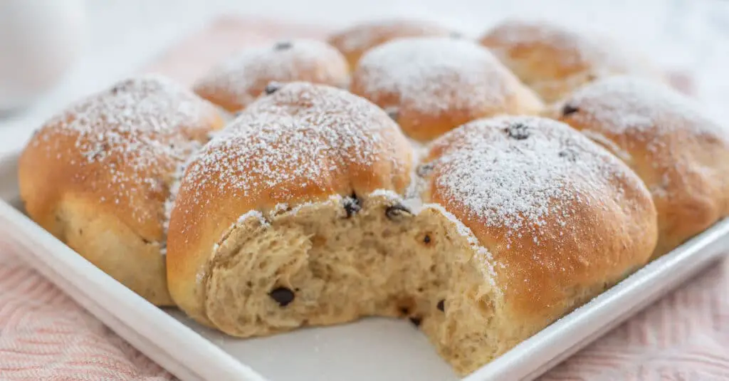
length of the sweet bun top located at (280, 168) (millimeters): 77
the sweet bun top located at (280, 168) depth estimate (millimeters): 327
